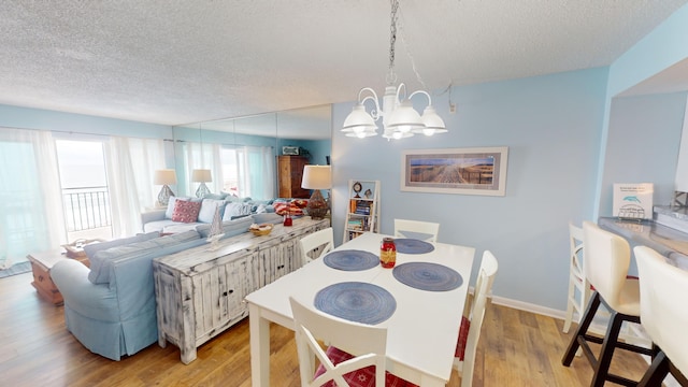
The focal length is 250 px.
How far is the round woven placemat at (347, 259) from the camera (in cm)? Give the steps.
Endpoints: (323, 260), (379, 260)
Real size ≈ 38.6 cm
Size in pixels = 379 − 323 = 56 px
Depth = focal length × real size ÷ size in pixels = 250 × 38.6 ÷ 56 = 172.3 cm
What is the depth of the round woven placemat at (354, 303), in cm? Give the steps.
Endpoints: (315, 294), (396, 309)
Real size ≈ 39.3 cm
Size in pixels = √((396 − 315)² + (309 − 294)²) = 82 px
Depth = focal length × real size ÷ size in pixels = 250 × 39.3 ÷ 82 = 119.8 cm
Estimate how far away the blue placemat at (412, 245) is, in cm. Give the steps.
Endpoints: (395, 246), (434, 246)
Real size ≈ 31.1 cm
Size in pixels = 434 − 395 = 39 px
Depth = focal length × real size ÷ size in pixels = 250 × 31.1 ÷ 39 = 199.4 cm
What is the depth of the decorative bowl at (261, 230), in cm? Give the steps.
Endpoints: (249, 230), (272, 229)
Real size ≈ 23.4 cm
Size in pixels = √((272 − 249)² + (230 − 229)²) = 23 px
Depth = focal length × real size ÷ size in pixels = 250 × 23.4 ÷ 23 = 254.3 cm
